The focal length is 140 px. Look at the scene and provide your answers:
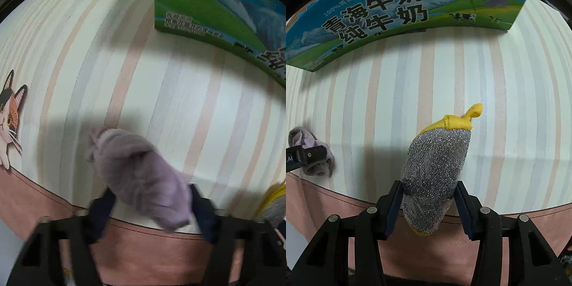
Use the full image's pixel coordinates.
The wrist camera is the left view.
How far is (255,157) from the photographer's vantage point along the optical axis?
10.0 cm

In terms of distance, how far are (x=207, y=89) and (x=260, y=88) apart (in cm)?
6.7

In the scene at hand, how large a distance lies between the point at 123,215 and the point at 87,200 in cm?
3.7

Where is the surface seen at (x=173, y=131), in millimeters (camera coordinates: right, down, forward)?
(23, -9, 102)

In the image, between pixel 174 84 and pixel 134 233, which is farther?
pixel 134 233

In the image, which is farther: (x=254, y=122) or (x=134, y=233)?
(x=134, y=233)

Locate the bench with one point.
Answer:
(194, 92)

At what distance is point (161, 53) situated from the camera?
9.5 cm

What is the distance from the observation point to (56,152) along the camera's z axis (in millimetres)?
112

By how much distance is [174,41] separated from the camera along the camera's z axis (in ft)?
0.303

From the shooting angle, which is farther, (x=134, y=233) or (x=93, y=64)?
(x=134, y=233)

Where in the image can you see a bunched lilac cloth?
(137, 174)

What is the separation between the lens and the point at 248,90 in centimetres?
9.2

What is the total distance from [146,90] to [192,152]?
0.197 ft

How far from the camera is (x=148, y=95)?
0.100 metres

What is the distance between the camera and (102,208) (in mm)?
77

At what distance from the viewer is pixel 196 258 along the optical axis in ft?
0.415

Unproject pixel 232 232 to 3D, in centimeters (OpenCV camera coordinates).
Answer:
(4.6, 4.6, 4.8)

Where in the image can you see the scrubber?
(282, 199)
